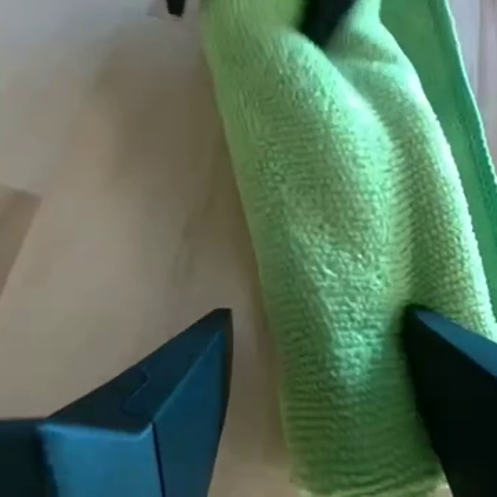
What's the left/right, up/down, in/out move that gets the jaws onto the lime-green towel seen at column 366, row 180 (inches)? Positive means left and up and forward.
=> -0.4, +1.4, +0.2
